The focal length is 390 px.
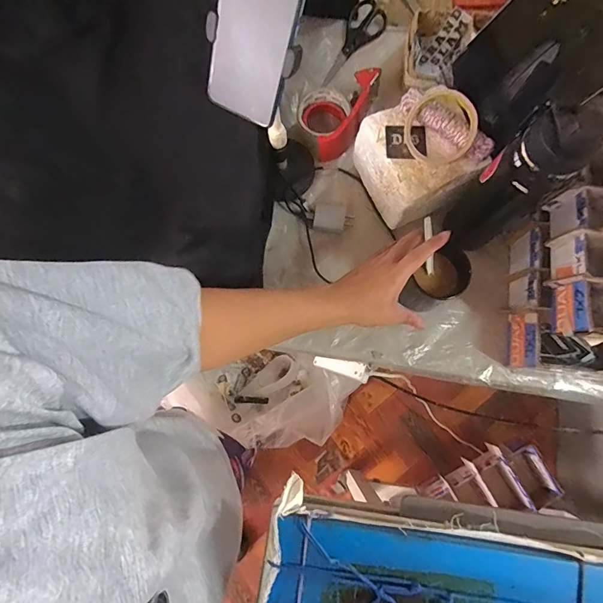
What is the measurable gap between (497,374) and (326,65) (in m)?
0.60

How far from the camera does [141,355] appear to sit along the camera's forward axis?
30.2cm

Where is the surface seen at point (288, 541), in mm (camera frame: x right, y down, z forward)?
(-13, 231, 377)

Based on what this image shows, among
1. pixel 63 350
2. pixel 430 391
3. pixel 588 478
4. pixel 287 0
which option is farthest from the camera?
pixel 430 391

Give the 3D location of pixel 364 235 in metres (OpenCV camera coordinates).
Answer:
(0.103, -0.107, 0.642)

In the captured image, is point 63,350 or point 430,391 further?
point 430,391

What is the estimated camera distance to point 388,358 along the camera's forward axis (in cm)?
60.2

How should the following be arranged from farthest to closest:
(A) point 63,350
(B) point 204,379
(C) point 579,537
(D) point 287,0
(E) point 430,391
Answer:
(E) point 430,391 → (B) point 204,379 → (C) point 579,537 → (D) point 287,0 → (A) point 63,350

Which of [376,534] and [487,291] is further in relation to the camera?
[487,291]

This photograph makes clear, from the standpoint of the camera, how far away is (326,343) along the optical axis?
0.60m

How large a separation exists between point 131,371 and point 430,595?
0.34 m

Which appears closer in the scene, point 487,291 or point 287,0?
point 287,0

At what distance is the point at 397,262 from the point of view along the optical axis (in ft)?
1.61

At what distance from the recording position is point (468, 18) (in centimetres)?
63.8

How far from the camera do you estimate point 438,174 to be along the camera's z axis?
530mm

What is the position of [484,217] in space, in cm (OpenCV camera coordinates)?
(25.7, -11.8, 55.3)

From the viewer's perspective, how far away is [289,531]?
0.38 metres

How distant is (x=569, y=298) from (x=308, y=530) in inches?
16.43

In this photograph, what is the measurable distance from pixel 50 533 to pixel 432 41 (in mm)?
807

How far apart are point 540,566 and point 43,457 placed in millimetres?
439

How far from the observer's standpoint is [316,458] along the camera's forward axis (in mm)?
1301

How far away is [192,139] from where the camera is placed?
0.57m

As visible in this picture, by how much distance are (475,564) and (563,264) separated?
14.68 inches
